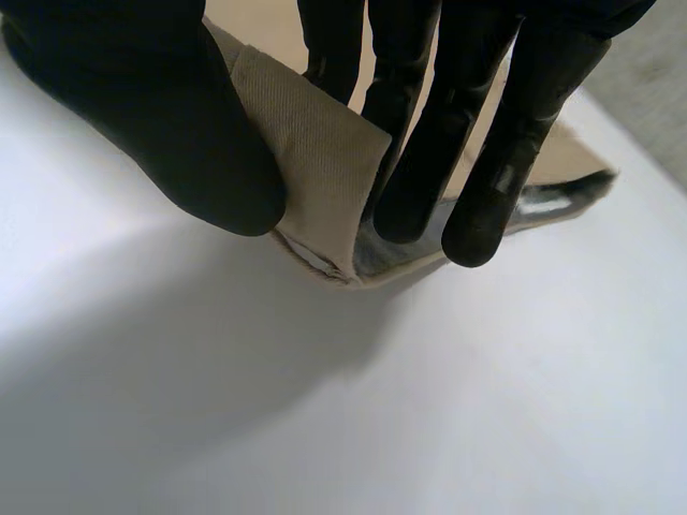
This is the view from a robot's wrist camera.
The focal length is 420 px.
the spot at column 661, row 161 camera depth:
57.0 centimeters.
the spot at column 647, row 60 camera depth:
54.8 centimeters.
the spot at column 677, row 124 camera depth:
54.9 centimeters.
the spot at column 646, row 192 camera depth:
51.4 centimeters.
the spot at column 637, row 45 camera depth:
55.0 centimeters.
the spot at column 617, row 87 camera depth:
57.8 centimeters.
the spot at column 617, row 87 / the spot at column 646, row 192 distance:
16.8 centimeters.
